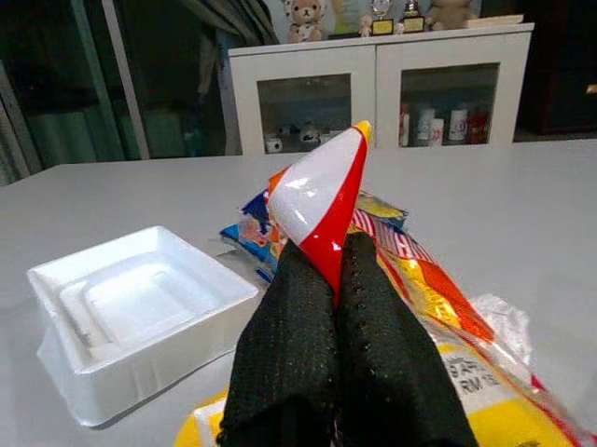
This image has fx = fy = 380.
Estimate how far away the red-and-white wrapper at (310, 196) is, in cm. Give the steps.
Actual size ~ 1.9 cm
Edges: (268, 188), (354, 206)
Size in the image = sqrt((354 - 268)**2 + (206 - 188)**2) = 88 px
Distance from the camera = focal length * actual size / size in the image = 380 * 1.9 / 88 = 8.2 cm
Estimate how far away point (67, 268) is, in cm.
27.4
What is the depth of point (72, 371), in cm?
18.0
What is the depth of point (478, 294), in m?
0.26
